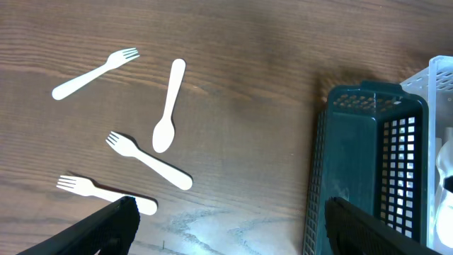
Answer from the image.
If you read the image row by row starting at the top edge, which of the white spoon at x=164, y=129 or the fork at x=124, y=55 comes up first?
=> the fork
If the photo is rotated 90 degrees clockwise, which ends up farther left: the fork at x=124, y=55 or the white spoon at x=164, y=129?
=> the white spoon
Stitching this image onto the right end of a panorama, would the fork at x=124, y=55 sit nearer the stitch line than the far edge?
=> yes
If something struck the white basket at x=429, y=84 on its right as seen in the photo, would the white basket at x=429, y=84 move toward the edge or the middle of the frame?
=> the middle
